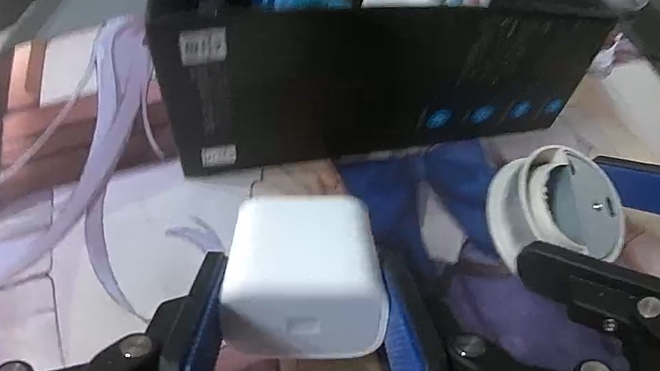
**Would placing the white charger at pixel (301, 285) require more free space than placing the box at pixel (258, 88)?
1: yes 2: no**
2

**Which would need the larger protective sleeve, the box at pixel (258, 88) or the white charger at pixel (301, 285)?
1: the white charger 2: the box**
2

